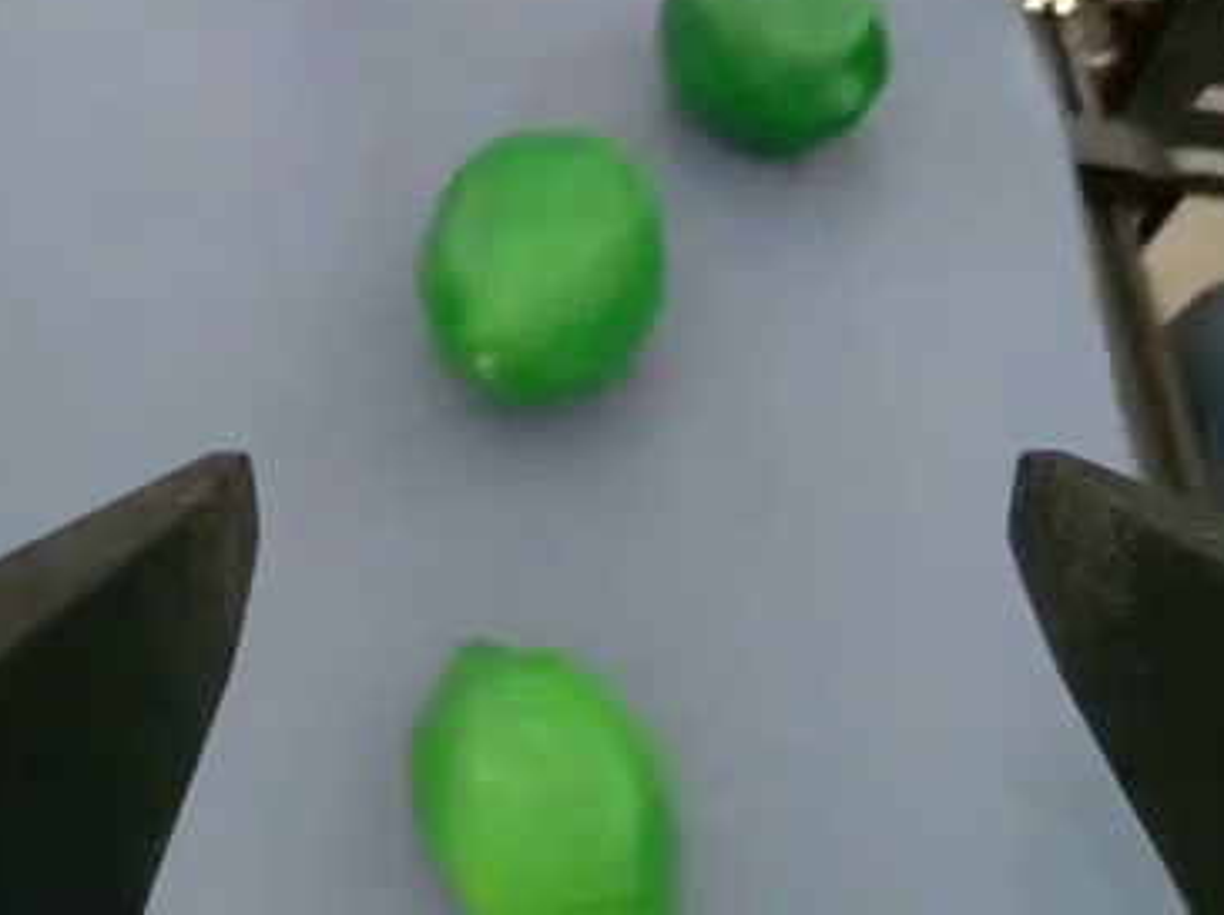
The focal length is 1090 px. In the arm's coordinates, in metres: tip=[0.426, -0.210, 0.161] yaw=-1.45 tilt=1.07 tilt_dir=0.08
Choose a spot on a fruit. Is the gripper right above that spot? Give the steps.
Fruit: pixel (544, 816)
Where the gripper would land: (539, 852)
Error right in the picture: about 0.001 m
Error up in the picture: about 0.006 m
Picture right, in the arm's axes = (cos(yaw), sin(yaw)) = (cos(-1.45), sin(-1.45)) = (0.121, -0.993)
Picture up, in the arm's axes = (-sin(yaw), cos(yaw)) = (0.993, 0.121)
Move = error right * picture right + error up * picture up = 0.001 * (0.121, -0.993) + 0.006 * (0.993, 0.121) = (0.006, 0.000) m
New position = tip + move = (0.426, -0.210) + (0.006, 0.000) = (0.432, -0.210) m
Length of the move = sqrt(0.006^2 + 0.000^2) = 0.006 m
Lined up (within 0.02 m)? 0.006 < 0.02, so yes
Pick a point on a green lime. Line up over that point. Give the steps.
Green lime: pixel (776, 55)
Where the gripper would land: (539, 852)
Error right in the picture: about 0.077 m
Error up in the picture: about 0.235 m
Picture right, in the arm's axes = (cos(yaw), sin(yaw)) = (cos(-1.45), sin(-1.45)) = (0.121, -0.993)
Picture up, in the arm's axes = (-sin(yaw), cos(yaw)) = (0.993, 0.121)
Move = error right * picture right + error up * picture up = 0.077 * (0.121, -0.993) + 0.235 * (0.993, 0.121) = (0.243, -0.048) m
New position = tip + move = (0.426, -0.210) + (0.243, -0.048) = (0.669, -0.258) m
Length of the move = sqrt(0.243^2 + (-0.048)^2) = 0.248 m
Lined up before the move (within 0.02 m)? 0.248 >= 0.02, so no
